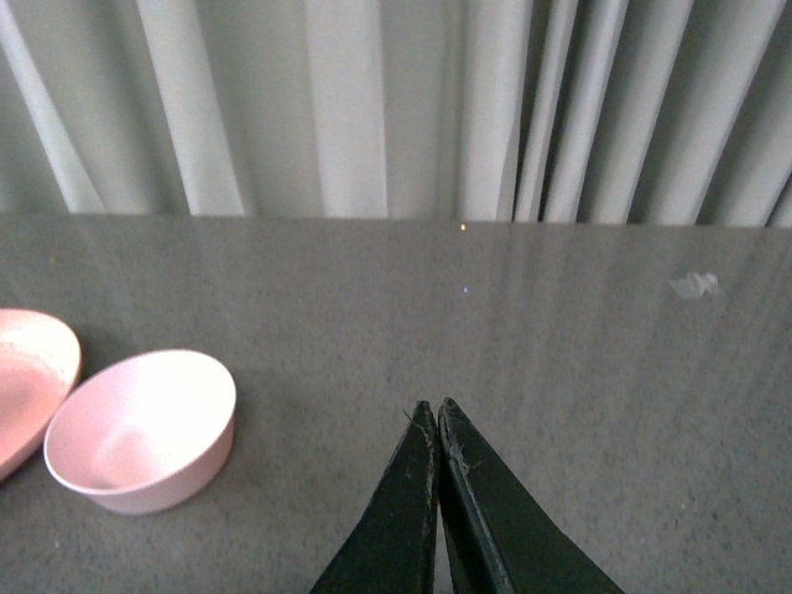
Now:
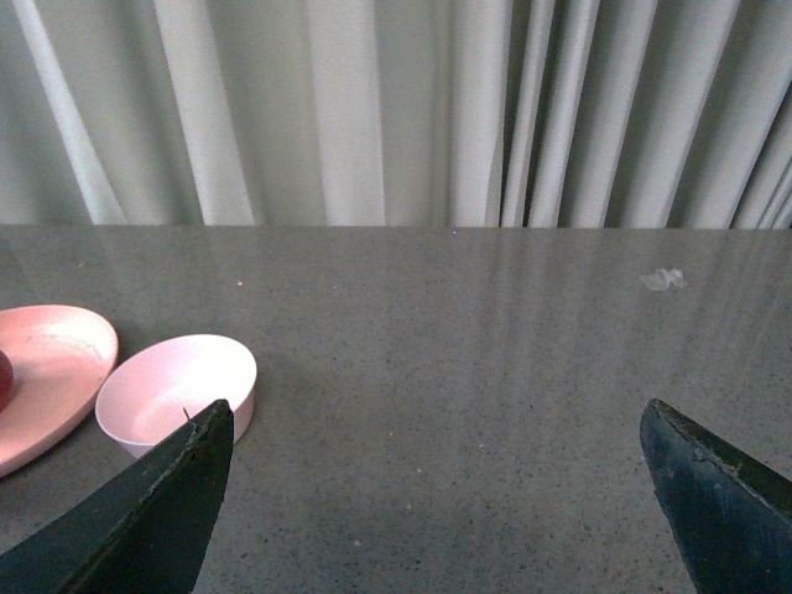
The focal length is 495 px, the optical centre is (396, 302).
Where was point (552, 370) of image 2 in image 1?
[575, 393]
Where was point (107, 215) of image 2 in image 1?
[84, 203]
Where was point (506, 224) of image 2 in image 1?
[520, 217]
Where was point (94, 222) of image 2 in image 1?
[70, 210]
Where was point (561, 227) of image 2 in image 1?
[580, 221]
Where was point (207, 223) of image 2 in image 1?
[192, 212]
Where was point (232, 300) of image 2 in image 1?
[215, 303]
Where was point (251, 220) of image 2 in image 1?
[241, 210]
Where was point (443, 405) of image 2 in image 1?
hidden
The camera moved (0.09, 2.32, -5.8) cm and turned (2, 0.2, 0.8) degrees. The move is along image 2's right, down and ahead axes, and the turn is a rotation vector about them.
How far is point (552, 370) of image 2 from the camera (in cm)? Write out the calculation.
Match in image 1: (575, 393)
Lens distortion: small
Corrected for the turn = (575, 393) rotated by (-2, -0.2, -0.8) degrees = (576, 408)
Disparity in y = 408 - 370 = 38 px
Pixels from centre = 408 - 302 = 106 px
Depth = (focal length × move down - pixels from centre × move ahead) / disparity = (495 × 2.32 - 106 × (-5.8)) / 38 = (1148.4 - (-614.8)) / 38 = 1763.2 / 38 = 46.4 cm
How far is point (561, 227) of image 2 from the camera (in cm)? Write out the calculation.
Match in image 1: (580, 221)
Lens distortion: small
Corrected for the turn = (580, 221) rotated by (-2, -0.2, -0.8) degrees = (576, 236)
Disparity in x = 576 - 561 = 15 px
Pixels from centre = 576 - 396 = 180 px
Depth = (focal length × move right - pixels from centre × move ahead) / disparity = (495 × 0.09 - 180 × (-5.8)) / 15 = (44.55 - (-1044)) / 15 = 1088.55 / 15 = 72.6 cm
